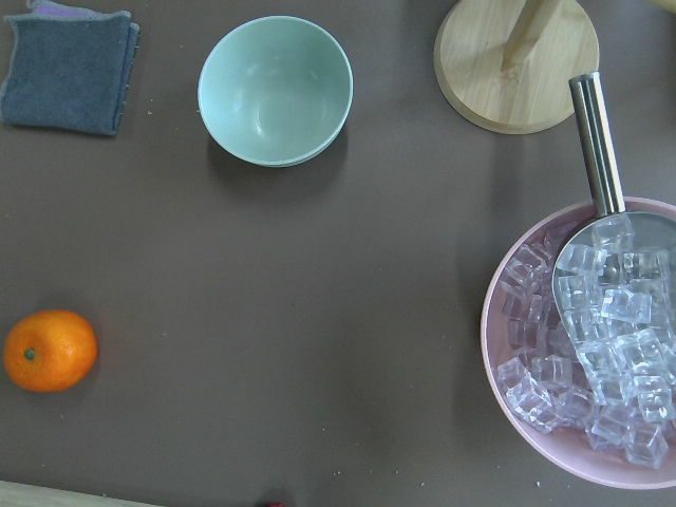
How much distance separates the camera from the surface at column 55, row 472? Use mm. 451 mm.
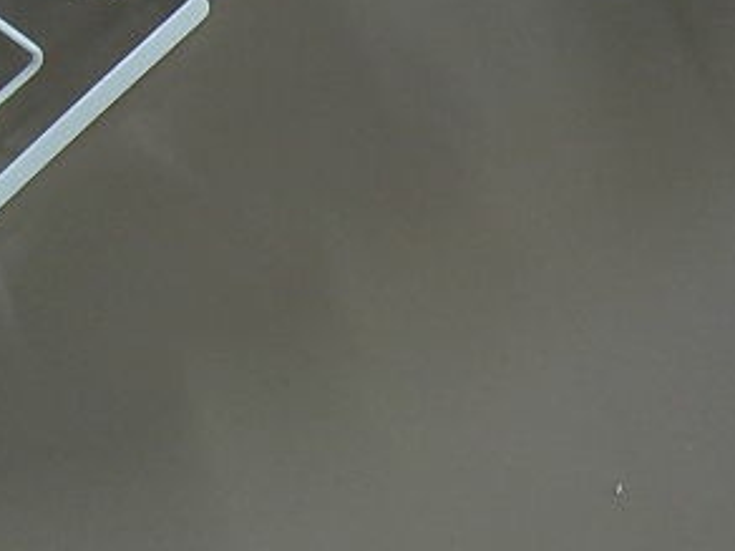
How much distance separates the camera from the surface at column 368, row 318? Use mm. 415 mm.
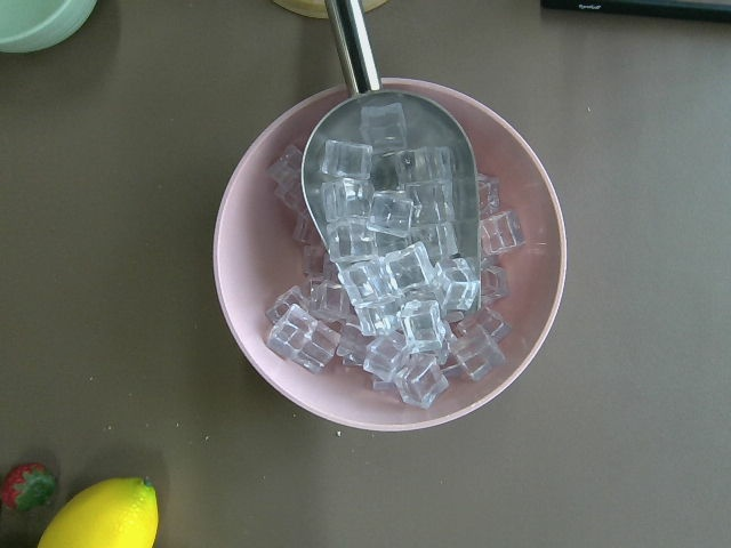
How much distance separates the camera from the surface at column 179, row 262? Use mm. 395 mm.
